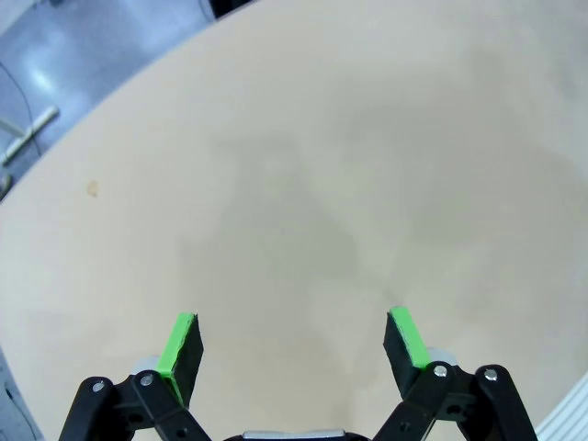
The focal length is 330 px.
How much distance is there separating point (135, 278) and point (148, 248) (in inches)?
1.33

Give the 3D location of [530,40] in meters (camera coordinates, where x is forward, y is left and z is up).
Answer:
(0.320, -0.325, 0.252)

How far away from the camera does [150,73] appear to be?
0.348m

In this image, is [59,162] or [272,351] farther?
[59,162]

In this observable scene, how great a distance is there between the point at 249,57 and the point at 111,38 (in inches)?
69.08

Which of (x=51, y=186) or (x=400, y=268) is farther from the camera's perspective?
(x=51, y=186)

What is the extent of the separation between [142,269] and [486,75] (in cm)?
43.2

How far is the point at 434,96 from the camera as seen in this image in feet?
1.028

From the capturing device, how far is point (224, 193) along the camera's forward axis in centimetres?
31.3

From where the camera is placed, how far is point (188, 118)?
331 millimetres

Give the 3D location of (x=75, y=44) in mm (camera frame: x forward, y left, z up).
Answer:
(1532, 1333, 1114)

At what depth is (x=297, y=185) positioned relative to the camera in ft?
1.013

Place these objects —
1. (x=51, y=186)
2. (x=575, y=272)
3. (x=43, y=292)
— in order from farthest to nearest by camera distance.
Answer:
1. (x=51, y=186)
2. (x=43, y=292)
3. (x=575, y=272)

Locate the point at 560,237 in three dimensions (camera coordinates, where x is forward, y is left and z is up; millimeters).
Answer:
(276, -289, -13)

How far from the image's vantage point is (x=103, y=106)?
0.348 metres

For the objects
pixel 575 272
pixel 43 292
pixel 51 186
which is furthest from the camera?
pixel 51 186

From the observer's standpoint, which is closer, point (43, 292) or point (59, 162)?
point (43, 292)

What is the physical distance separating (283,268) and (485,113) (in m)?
0.270

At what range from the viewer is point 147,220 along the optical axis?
1.037 feet

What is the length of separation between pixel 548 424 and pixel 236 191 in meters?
0.421

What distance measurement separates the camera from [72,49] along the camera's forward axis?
1528 millimetres

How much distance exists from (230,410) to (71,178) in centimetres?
31.3

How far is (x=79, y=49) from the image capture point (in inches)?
59.77
